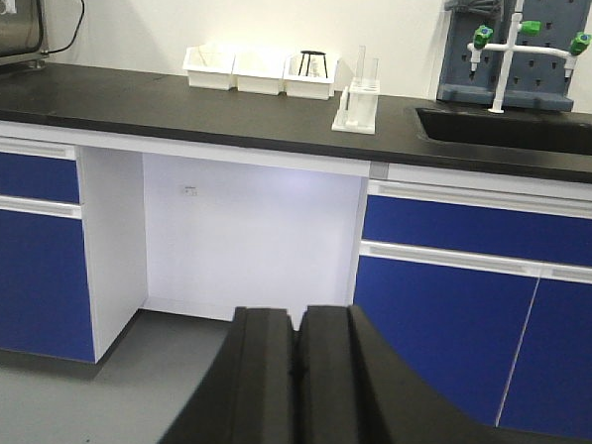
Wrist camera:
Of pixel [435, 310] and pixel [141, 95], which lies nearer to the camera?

pixel [435, 310]

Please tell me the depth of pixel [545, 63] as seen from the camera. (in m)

1.5

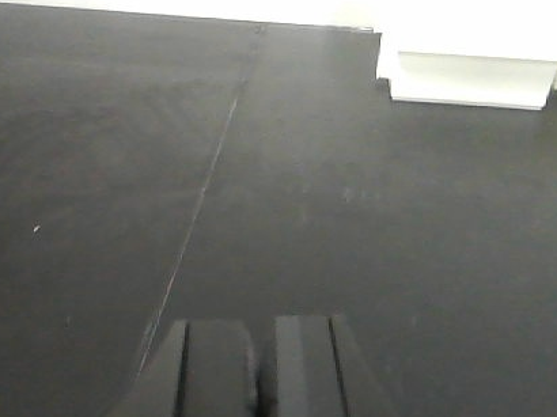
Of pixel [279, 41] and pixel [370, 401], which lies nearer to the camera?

pixel [370, 401]

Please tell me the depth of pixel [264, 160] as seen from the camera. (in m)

0.5

